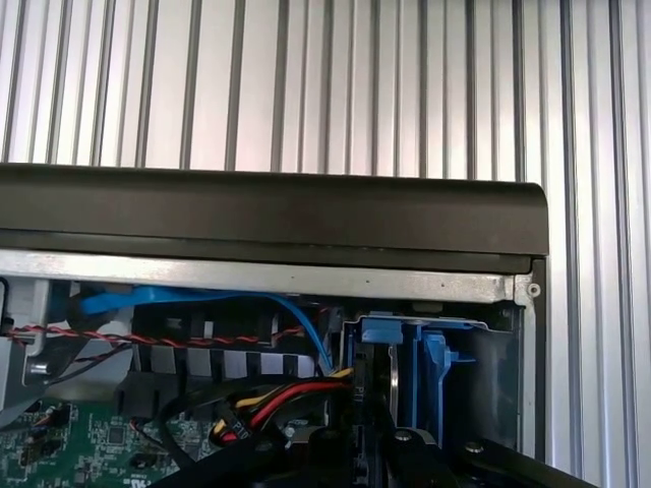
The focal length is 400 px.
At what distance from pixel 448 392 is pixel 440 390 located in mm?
18

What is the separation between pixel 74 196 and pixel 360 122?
0.785ft

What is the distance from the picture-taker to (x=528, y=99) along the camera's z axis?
1.106ft

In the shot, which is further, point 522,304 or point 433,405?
point 433,405

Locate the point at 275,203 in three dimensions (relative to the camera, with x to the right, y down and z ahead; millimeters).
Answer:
(-19, -17, 156)

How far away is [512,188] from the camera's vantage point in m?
0.157

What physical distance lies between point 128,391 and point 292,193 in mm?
159

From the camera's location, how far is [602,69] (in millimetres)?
336

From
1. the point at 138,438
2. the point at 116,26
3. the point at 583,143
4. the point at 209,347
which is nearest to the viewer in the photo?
the point at 209,347

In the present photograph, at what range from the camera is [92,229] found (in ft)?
0.516

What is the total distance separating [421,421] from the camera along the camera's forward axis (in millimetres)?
197

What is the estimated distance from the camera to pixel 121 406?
228 millimetres

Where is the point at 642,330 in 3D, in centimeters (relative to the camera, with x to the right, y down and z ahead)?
(25.2, 6.6, 31.5)

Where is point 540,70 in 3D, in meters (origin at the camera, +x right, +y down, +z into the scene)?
(0.184, -0.152, 0.338)

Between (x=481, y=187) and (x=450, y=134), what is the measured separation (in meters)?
0.199

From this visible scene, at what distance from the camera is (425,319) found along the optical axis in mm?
164

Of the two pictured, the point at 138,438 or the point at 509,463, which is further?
the point at 138,438

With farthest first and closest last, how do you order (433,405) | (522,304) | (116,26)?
(116,26), (433,405), (522,304)

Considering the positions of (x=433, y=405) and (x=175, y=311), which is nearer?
(x=433, y=405)

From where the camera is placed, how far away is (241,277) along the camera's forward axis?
0.154 meters

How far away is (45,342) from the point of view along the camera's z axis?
0.164 metres

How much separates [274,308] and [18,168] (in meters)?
0.131
